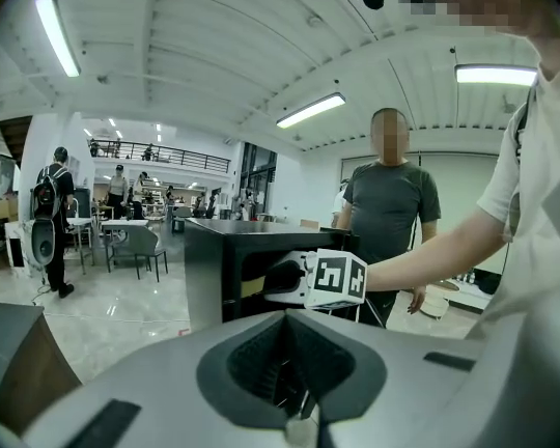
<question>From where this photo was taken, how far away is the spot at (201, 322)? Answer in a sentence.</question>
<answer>In this image, the depth of the spot at (201, 322) is roughly 0.4 metres.</answer>
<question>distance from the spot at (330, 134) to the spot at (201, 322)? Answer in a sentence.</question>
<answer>A straight line from the spot at (330, 134) to the spot at (201, 322) would be 3.9 metres long.</answer>
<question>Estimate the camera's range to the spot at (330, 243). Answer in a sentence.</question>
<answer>Judging by eye, the spot at (330, 243) is 0.5 metres from the camera.</answer>
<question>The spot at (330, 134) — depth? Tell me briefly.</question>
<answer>The depth of the spot at (330, 134) is 3.2 metres.</answer>
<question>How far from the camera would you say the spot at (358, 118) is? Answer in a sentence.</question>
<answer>From the lens, the spot at (358, 118) is about 2.4 metres away.</answer>
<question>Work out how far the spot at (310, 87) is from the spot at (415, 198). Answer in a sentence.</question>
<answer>The spot at (310, 87) and the spot at (415, 198) sit about 2.3 metres from each other.</answer>
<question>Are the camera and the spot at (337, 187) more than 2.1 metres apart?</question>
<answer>Yep.</answer>
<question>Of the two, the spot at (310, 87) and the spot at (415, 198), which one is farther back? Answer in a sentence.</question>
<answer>Seen from the camera, of the spot at (310, 87) and the spot at (415, 198) the further one is the spot at (310, 87).</answer>
